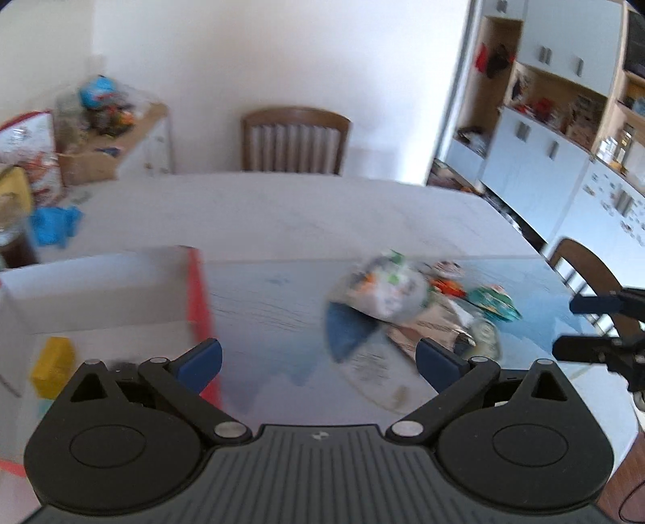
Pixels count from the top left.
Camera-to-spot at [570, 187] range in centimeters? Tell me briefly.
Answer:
Estimated at 154.8 cm.
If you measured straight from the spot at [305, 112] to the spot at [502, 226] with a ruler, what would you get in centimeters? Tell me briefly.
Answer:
Somewhere around 86.1 cm.
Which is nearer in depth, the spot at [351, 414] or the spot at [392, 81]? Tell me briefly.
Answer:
Should be the spot at [351, 414].
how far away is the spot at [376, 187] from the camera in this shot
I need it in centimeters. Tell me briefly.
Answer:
About 68.3 cm from the camera.
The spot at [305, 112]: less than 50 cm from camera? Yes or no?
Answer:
no
